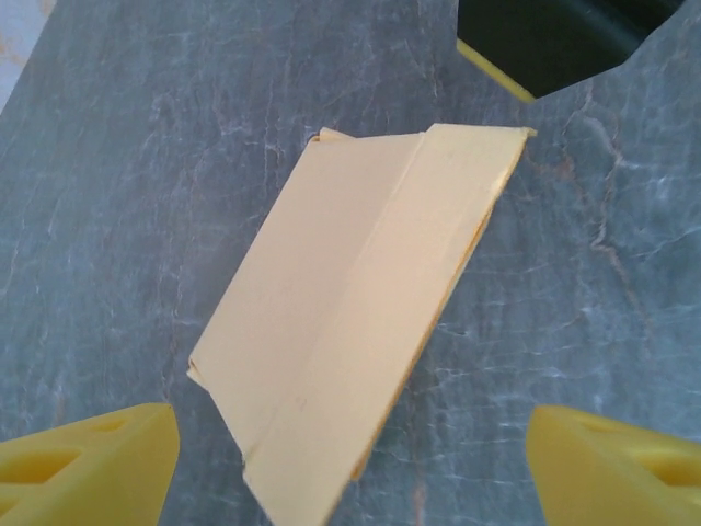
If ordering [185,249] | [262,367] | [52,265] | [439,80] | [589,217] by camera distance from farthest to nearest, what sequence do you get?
[52,265] > [185,249] > [439,80] > [589,217] > [262,367]

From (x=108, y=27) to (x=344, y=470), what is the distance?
476 millimetres

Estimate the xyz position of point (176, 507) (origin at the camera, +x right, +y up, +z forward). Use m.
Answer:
(-0.104, -0.151, 0.264)

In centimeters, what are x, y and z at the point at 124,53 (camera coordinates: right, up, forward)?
(-20.7, 19.8, 40.1)

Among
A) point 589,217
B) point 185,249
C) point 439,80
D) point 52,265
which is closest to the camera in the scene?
point 589,217

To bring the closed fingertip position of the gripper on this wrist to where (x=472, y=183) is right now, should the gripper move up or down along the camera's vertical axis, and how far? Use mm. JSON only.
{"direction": "up", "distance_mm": 61}

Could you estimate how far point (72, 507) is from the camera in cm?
6.1

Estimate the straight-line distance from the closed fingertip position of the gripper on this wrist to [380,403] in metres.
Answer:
0.04

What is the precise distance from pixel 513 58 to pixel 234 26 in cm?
29.2

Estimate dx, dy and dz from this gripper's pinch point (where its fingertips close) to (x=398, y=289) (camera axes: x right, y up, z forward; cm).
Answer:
(1.6, 2.6, 4.9)

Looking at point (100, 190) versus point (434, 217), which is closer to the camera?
point (434, 217)

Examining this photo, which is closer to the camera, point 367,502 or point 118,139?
point 367,502

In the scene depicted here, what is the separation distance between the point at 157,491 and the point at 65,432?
0.072 ft

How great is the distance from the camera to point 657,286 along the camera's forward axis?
0.21 metres

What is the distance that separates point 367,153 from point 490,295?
0.343 feet

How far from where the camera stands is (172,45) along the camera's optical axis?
1.245ft

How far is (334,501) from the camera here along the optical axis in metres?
0.13

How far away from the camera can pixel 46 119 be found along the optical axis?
0.42 metres

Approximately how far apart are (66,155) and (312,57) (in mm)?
248

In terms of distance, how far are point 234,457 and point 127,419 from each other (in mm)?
200

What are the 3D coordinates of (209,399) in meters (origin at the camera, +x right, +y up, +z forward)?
(-0.087, -0.087, 0.276)

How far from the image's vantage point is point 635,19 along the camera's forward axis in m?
0.12

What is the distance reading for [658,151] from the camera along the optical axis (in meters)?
0.22

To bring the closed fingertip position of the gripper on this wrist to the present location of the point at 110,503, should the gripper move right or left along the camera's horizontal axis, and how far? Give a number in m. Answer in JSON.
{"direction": "left", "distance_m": 0.040}

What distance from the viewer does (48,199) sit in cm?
38.4

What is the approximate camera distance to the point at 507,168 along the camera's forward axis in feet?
0.44

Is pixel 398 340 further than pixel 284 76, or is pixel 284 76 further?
pixel 284 76
